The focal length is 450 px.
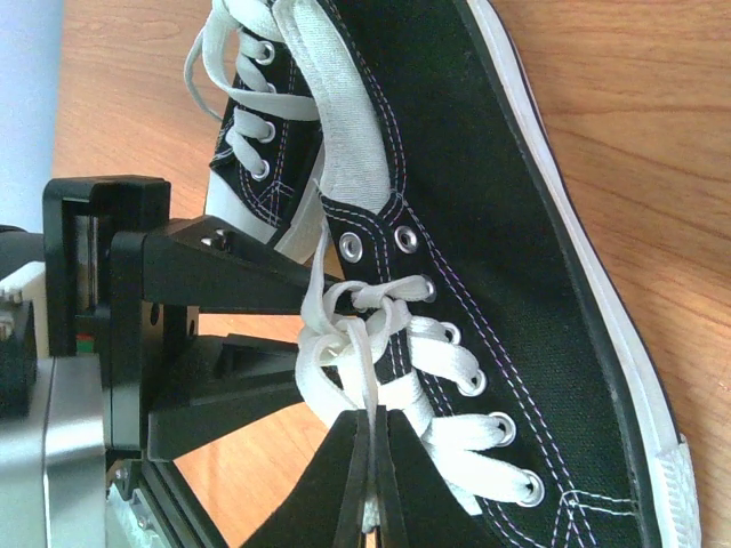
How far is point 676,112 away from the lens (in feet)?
0.420

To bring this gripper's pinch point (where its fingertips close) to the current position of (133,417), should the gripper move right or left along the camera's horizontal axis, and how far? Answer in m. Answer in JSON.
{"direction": "left", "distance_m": 0.074}

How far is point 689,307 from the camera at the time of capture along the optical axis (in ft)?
0.419

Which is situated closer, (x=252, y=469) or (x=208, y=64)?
(x=208, y=64)

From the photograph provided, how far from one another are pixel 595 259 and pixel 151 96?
0.370 m

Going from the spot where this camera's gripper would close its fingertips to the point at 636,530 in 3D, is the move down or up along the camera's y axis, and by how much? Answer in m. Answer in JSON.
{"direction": "down", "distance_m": 0.032}

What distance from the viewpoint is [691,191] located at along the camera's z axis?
4.97 inches

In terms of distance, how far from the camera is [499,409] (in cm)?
13.4

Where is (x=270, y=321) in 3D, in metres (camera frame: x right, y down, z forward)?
(-0.057, 0.029, 0.267)

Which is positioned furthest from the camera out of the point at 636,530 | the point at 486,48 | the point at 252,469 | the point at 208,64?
the point at 252,469

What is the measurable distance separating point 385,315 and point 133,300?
0.075m

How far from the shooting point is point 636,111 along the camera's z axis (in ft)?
0.442

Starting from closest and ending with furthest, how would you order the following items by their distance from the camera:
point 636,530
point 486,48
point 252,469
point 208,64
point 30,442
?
point 30,442 < point 636,530 < point 486,48 < point 208,64 < point 252,469

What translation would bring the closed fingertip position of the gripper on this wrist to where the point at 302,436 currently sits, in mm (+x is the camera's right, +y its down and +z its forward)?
(-37, 58, 156)

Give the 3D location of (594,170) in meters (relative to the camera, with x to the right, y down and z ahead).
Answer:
(0.074, -0.033, 0.143)

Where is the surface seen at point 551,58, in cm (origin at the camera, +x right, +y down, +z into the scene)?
(6.3, -7.3, 15.1)

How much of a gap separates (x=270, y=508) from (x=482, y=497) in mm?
192

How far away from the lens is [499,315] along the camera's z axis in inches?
5.48

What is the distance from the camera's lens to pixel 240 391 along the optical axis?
0.491ft

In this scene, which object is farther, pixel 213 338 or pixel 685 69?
pixel 213 338

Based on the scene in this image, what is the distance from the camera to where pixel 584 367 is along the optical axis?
0.122m

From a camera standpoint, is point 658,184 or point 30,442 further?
point 658,184

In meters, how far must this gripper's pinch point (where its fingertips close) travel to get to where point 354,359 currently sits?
0.028

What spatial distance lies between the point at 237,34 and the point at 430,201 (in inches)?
4.76

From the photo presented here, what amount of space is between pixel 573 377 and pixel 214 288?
4.26 inches

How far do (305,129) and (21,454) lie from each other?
15.3cm

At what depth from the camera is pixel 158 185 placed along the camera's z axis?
168 mm
